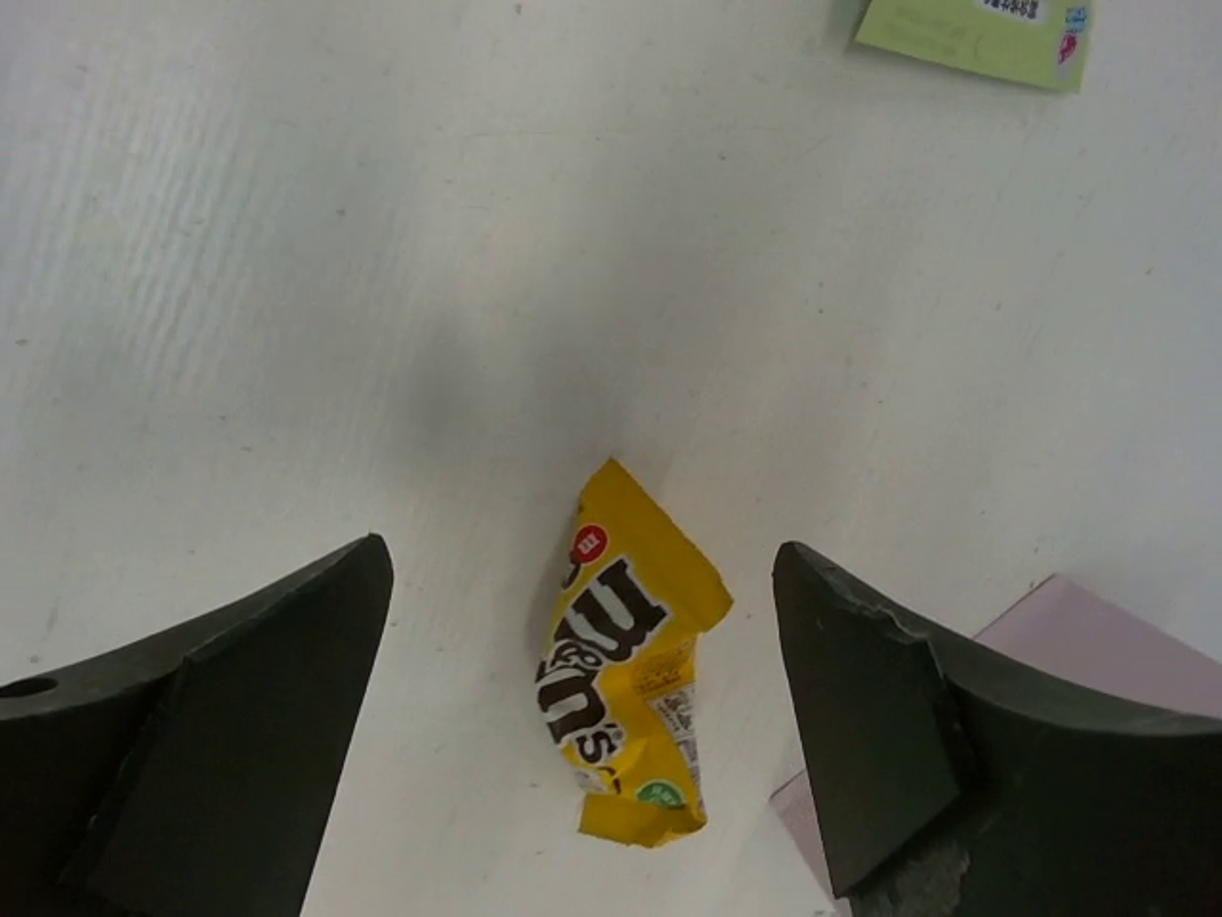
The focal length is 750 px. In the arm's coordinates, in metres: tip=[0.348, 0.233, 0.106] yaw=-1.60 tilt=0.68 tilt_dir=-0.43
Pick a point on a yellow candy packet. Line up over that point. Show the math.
Yellow candy packet: at (642, 591)
Going straight down, the gripper lands at: (506, 451)
Offset right in the picture ≈ 0.031 m
Offset up in the picture ≈ -0.034 m
Picture right, in the arm's axes = (cos(yaw), sin(yaw)) = (cos(-1.60), sin(-1.60)) = (-0.029, -1.000)
Picture up, in the arm's axes = (-sin(yaw), cos(yaw)) = (1.000, -0.029)
Move = offset right * picture right + offset up * picture up = 0.031 * (-0.029, -1.000) + (-0.034) * (1.000, -0.029) = (-0.035, -0.030) m
Goal = tip + move = (0.348, 0.233) + (-0.035, -0.030) = (0.313, 0.203) m
Distance to move = sqrt((-0.035)^2 + (-0.030)^2) = 0.046 m
Lined up before the move (within 0.02 m)? 0.046 >= 0.02, so no
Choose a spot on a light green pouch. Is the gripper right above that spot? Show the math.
Light green pouch: at (1033, 42)
Going straight down, the gripper lands at: (506, 451)
Offset right in the picture ≈ 0.161 m
Offset up in the picture ≈ 0.123 m
Picture right, in the arm's axes = (cos(yaw), sin(yaw)) = (cos(-1.60), sin(-1.60)) = (-0.029, -1.000)
Picture up, in the arm's axes = (-sin(yaw), cos(yaw)) = (1.000, -0.029)
Move = offset right * picture right + offset up * picture up = 0.161 * (-0.029, -1.000) + 0.123 * (1.000, -0.029) = (0.118, -0.165) m
Goal = tip + move = (0.348, 0.233) + (0.118, -0.165) = (0.466, 0.068) m
Distance to move = sqrt(0.118^2 + (-0.165)^2) = 0.203 m
Lined up (within 0.02 m)? 0.203 >= 0.02, so no
